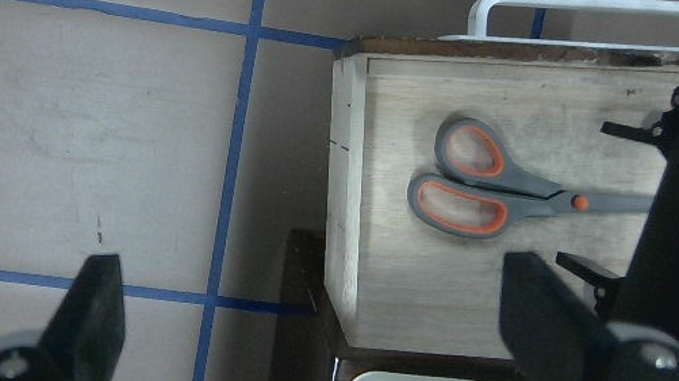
fingertip-to-scissors at 498,188 distance (cm): 30.3
